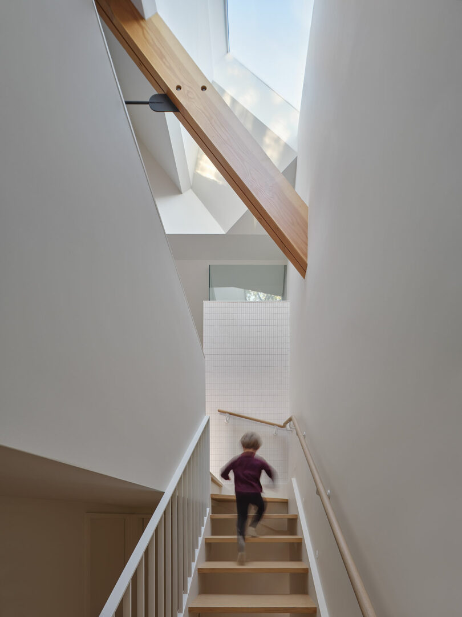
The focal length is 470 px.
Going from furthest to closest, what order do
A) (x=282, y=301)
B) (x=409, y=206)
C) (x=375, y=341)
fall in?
(x=282, y=301) > (x=375, y=341) > (x=409, y=206)

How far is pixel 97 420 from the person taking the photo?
5.30ft

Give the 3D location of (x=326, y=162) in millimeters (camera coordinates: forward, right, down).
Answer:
(3156, 638, -973)

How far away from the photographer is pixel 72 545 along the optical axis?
151 inches

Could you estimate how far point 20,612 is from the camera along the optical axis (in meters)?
3.51

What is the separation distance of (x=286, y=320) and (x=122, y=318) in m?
5.13

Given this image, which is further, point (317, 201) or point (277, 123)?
point (277, 123)

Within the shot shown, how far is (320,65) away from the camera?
3.46 meters

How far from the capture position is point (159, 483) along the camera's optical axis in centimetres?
252

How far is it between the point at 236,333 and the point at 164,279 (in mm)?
4343

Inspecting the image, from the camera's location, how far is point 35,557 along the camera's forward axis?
11.8 ft

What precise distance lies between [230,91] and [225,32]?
0.68 m

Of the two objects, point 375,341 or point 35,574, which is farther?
point 35,574

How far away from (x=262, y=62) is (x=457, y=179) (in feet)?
15.2

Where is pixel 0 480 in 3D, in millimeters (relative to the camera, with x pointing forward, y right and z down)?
(2102, -1026, 765)

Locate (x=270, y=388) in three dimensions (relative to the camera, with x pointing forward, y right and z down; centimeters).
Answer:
(677, 56, 115)

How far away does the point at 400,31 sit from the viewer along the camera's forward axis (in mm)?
1617

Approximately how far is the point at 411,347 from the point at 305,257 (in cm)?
261

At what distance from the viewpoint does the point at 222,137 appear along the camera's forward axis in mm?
3709

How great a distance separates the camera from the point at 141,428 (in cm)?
216

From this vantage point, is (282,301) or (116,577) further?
(282,301)

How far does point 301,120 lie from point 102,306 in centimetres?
396

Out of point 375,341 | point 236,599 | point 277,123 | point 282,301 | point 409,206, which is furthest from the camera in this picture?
point 282,301
